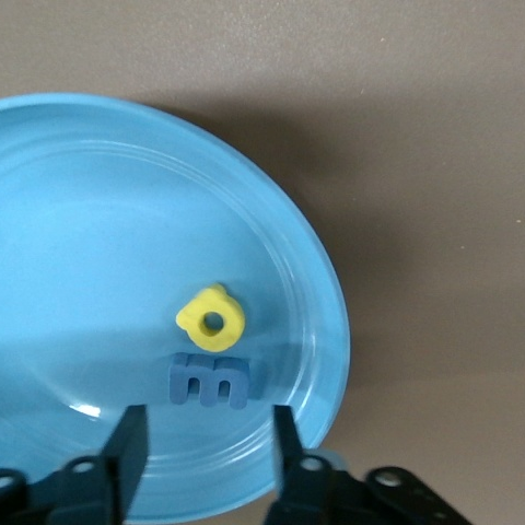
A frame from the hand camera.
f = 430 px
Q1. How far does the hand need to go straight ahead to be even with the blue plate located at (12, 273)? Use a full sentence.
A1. Looking down the gripper's axis, the fingertips are behind the blue plate located at (12, 273) by 1.9 centimetres.

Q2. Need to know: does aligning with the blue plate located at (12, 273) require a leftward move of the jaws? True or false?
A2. true

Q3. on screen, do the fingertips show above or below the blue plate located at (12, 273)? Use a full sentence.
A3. The fingertips appear below the blue plate located at (12, 273) in the image.

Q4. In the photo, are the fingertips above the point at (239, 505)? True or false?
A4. True.

